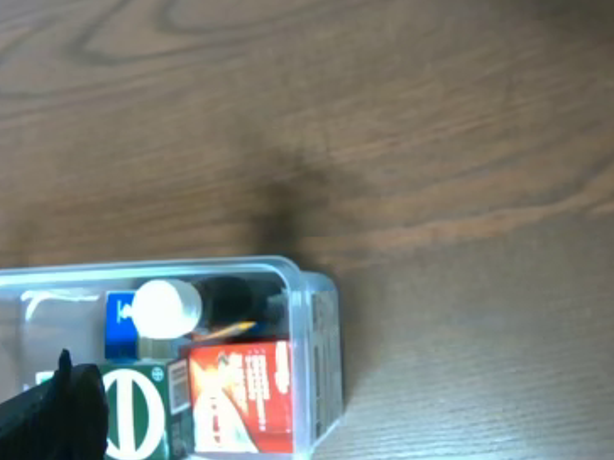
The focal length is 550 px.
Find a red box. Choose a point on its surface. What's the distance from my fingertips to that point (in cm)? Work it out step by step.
Where the fingertips would meet: pixel (374, 415), depth ≈ 9.5 cm
Red box: pixel (239, 371), depth ≈ 33.9 cm
Ahead = object depth - fingertip depth = 33.9 - 9.5 = 24.4 cm
Right of the fingertips ≈ -8.4 cm
Down from the fingertips ≈ 6.2 cm
Total distance = √(ahead² + right² + down²) = √(24.4² + (-8.4)² + 6.2²) = 26.5 cm
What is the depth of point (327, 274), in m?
0.40
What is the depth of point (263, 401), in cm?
33.4
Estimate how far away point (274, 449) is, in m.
0.33
